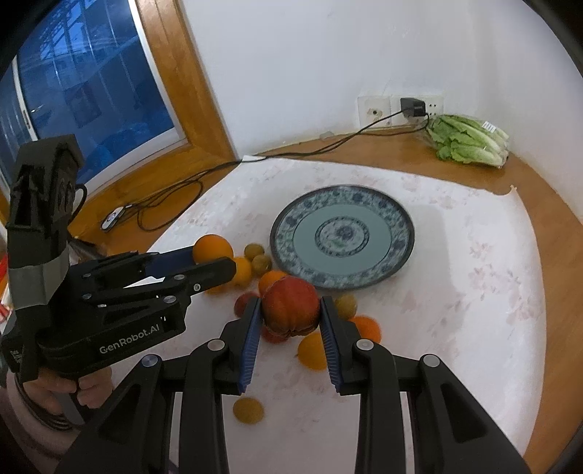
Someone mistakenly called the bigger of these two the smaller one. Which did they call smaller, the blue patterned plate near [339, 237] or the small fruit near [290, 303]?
the blue patterned plate
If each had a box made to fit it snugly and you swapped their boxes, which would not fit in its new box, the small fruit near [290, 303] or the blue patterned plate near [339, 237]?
the blue patterned plate
